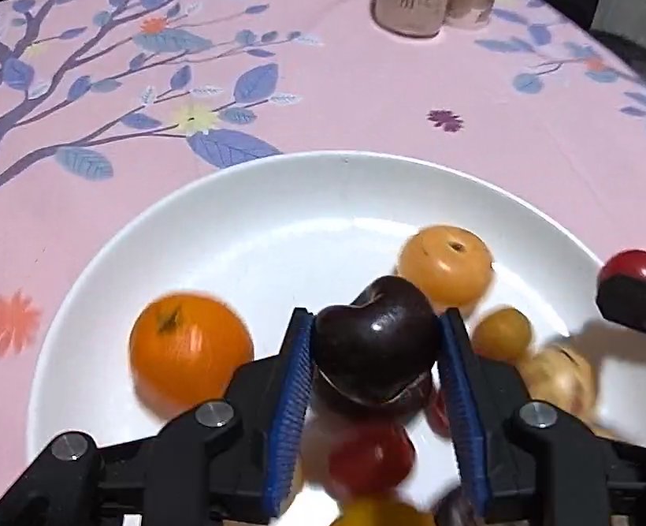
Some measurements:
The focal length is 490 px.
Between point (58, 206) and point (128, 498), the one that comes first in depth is point (128, 498).
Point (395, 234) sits 24.0cm from the camera.
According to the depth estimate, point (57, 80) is 31.2cm from the camera.
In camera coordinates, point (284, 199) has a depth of 23.1cm.
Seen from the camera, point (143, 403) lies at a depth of 17.8cm.
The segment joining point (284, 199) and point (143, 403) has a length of 11.4cm.
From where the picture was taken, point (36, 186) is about 24.5cm away.
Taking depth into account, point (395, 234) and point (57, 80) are 27.9cm apart.
